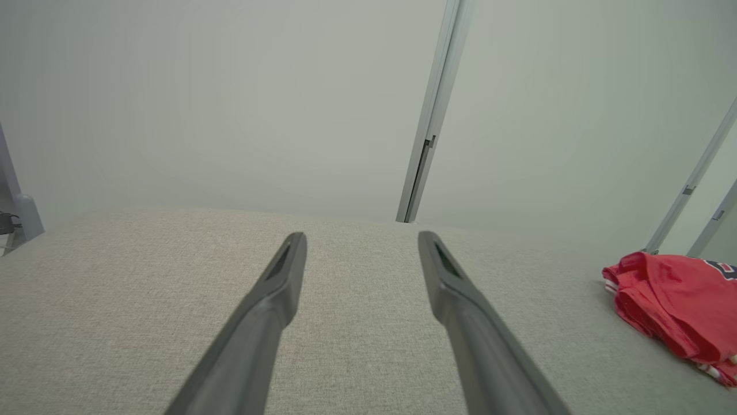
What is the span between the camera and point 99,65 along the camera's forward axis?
56.7 centimetres

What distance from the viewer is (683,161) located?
0.868m

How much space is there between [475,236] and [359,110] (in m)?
0.395

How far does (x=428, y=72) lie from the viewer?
2.229 ft

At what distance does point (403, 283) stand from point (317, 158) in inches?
18.09

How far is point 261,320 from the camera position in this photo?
0.073 metres

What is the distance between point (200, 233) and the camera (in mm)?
391

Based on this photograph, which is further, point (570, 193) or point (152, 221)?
point (570, 193)

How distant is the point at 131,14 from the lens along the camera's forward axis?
0.532m

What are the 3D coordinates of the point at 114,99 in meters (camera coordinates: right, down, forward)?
(-0.556, -0.224, 0.602)

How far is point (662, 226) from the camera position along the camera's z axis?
94.4 centimetres

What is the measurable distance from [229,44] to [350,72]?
10.35 inches

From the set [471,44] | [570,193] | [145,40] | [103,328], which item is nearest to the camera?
[103,328]

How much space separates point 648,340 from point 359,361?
14.09 inches

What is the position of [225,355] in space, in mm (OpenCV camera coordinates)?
(-31, 35, 63)

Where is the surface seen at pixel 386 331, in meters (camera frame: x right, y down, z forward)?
(0.019, 0.125, 0.270)

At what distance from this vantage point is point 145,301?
0.261 metres

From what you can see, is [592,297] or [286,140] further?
[286,140]

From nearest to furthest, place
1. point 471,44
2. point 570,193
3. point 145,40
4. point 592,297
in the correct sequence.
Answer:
1. point 592,297
2. point 145,40
3. point 471,44
4. point 570,193

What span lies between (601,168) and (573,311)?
0.727 meters

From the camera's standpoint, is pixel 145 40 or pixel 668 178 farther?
pixel 668 178

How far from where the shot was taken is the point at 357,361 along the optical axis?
0.237 meters

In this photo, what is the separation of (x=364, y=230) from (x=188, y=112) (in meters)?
0.500
